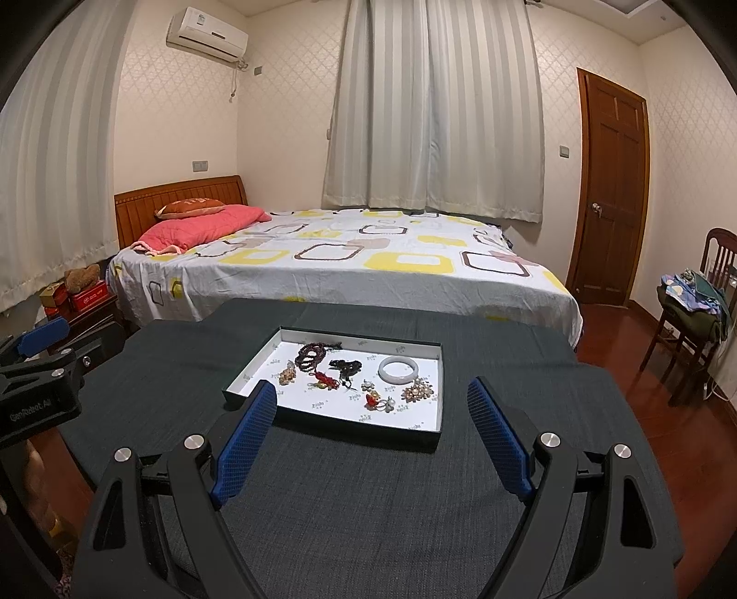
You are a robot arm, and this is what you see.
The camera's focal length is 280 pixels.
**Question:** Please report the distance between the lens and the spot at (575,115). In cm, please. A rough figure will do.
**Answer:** 136cm

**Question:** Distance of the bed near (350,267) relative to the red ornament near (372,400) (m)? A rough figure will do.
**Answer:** 0.46m

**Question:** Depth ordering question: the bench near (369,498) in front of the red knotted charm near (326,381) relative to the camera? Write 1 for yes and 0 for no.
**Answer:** 1

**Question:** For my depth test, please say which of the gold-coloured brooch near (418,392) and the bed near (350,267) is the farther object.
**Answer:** The bed

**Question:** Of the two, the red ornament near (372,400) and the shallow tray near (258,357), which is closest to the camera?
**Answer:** The red ornament

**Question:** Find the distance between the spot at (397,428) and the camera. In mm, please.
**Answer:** 327mm

